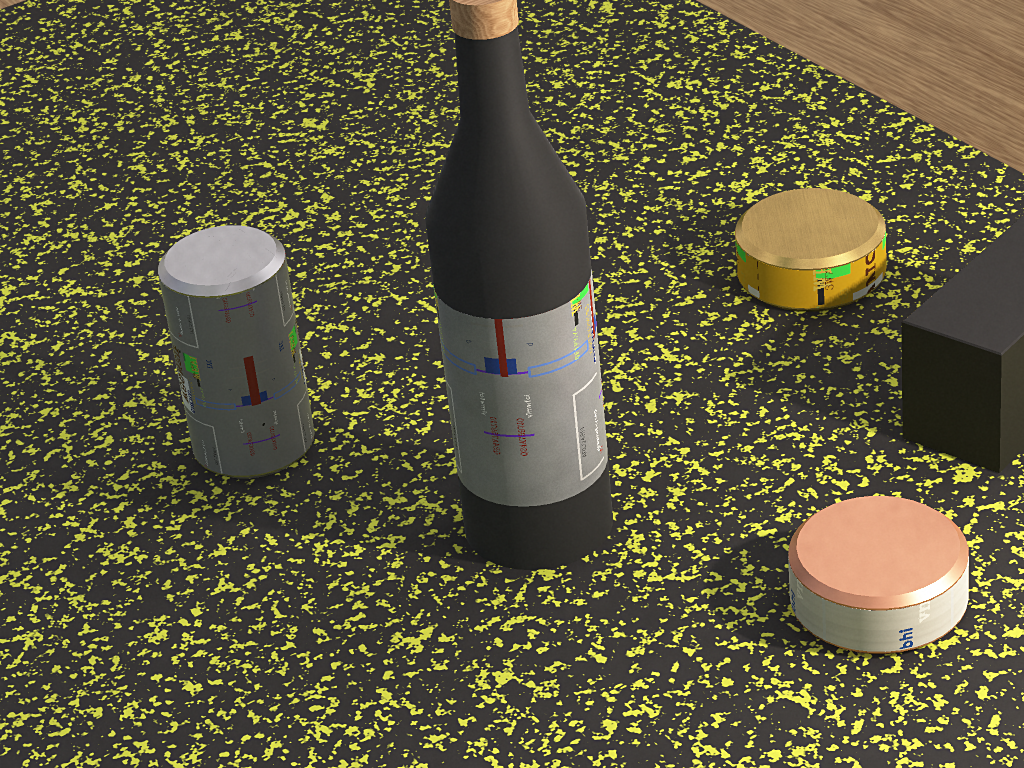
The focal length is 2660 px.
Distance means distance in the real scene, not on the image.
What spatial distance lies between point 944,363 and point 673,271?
0.242 metres

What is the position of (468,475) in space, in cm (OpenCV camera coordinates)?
(-2.1, 4.5, 131.0)

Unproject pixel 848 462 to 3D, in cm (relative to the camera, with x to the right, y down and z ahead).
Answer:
(17.4, 4.1, 137.3)

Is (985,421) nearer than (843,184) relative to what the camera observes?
Yes

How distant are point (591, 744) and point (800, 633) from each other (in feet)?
0.401

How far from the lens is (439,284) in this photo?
125.2cm

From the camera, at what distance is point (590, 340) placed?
127.3 centimetres

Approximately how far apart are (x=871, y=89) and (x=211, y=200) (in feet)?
5.334

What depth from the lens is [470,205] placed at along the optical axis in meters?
1.218

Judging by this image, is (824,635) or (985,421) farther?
(985,421)

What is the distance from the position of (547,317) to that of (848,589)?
0.620 feet

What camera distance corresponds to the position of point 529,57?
1.775m

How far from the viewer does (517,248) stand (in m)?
1.218

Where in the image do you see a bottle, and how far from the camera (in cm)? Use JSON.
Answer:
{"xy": [516, 315], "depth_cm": 123.8}

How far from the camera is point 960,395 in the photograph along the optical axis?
1.344 m

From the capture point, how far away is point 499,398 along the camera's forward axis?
1.266 metres

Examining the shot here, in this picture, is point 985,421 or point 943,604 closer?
point 943,604

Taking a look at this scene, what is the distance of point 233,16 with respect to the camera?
1867 mm
